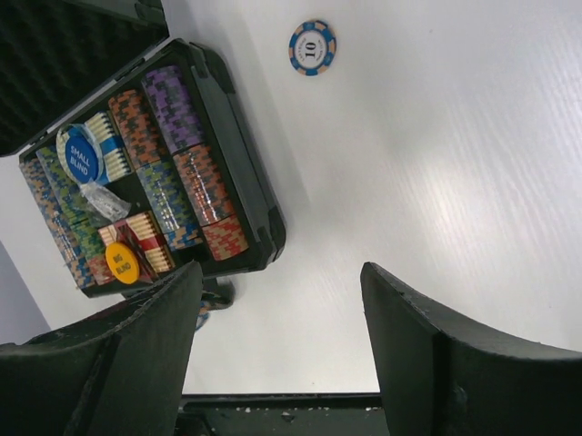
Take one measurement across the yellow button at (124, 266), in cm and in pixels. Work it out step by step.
True span ≈ 4.8 cm
Endpoints: (113, 243), (132, 282)
Span in the image = √((132 - 113)² + (282 - 243)²) = 43 px
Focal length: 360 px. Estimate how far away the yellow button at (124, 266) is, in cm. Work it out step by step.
Depth = focal length × true span / span in the image = 360 × 4.8 / 43 = 40.2 cm
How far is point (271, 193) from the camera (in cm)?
34.1
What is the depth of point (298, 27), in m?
0.28
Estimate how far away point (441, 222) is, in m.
0.28
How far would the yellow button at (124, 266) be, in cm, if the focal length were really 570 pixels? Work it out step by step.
Depth = focal length × true span / span in the image = 570 × 4.8 / 43 = 63.6 cm
